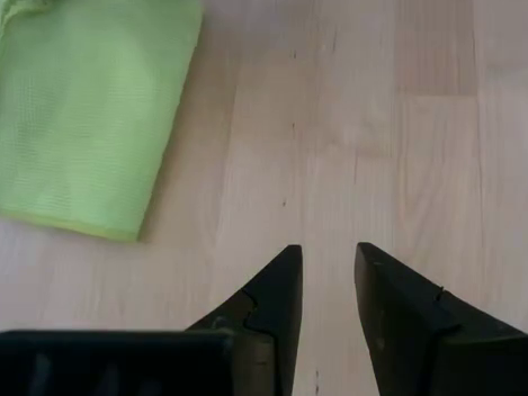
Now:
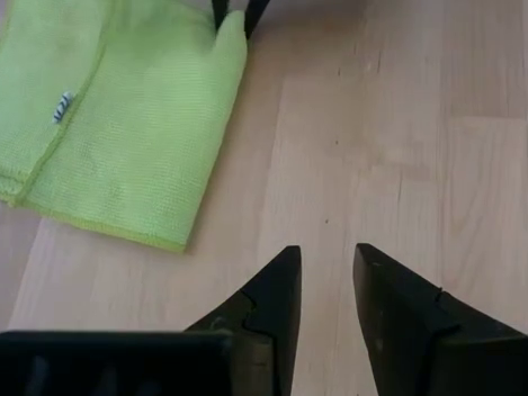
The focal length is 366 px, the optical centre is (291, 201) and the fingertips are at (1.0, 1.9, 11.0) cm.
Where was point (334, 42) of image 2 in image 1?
[289, 25]
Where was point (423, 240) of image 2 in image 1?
[379, 218]
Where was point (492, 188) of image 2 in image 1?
[444, 164]
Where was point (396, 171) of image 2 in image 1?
[352, 151]
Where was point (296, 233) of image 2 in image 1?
[254, 218]
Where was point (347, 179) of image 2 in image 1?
[303, 161]
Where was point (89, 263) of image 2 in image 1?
[44, 257]
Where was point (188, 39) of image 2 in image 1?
[128, 30]
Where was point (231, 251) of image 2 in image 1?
[188, 239]
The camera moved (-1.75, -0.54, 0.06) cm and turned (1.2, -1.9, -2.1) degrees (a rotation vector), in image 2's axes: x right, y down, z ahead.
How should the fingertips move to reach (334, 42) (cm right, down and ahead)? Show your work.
Same point in image 1: (289, 25)
Lens distortion: small
With the camera's turn undone = (289, 25) rotated by (-1.2, 1.9, 2.1) degrees = (307, 34)
Disparity in x = 307 - 334 = -27 px
Pixels from centre = 307 - 291 = 16 px
Depth = (focal length · move right - pixels from centre · move ahead) / disparity = (366 · (-1.75) - 16 · 0.06) / (-27) = (-640.5 - 0.96) / (-27) = -641.46 / (-27) = 23.8 cm
Right of the camera = (x - centre x) · depth / focal length = (334 - 291) · 23.8 / 366 = 2.8 cm
Down from the camera = (y - centre y) · depth / focal length = (42 - 201) · 23.8 / 366 = -10.3 cm
Offset = (right, down, depth) - fingertips = (2.8, -10.3, 23.8) - (1.0, 1.9, 11.0) = (1.8, -12.2, 12.8) cm
Is that point where the fingertips would close? no
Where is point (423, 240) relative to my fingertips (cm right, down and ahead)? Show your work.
Same point in image 1: (379, 218)
Lens distortion: small
With the camera's turn undone = (379, 218) rotated by (-1.2, 1.9, 2.1) degrees = (391, 229)
Disparity in x = 391 - 423 = -32 px
Pixels from centre = 391 - 291 = 100 px
Depth = (focal length · move right - pixels from centre · move ahead) / disparity = (366 · (-1.75) - 100 · 0.06) / (-32) = (-640.5 - 6) / (-32) = -646.5 / (-32) = 20.2 cm
Right of the camera = (x - centre x) · depth / focal length = (423 - 291) · 20.2 / 366 = 7.3 cm
Down from the camera = (y - centre y) · depth / focal length = (240 - 201) · 20.2 / 366 = 2.2 cm
Offset = (right, down, depth) - fingertips = (7.3, 2.2, 20.2) - (1.0, 1.9, 11.0) = (6.3, 0.3, 9.2) cm
Is that point where the fingertips would close? no
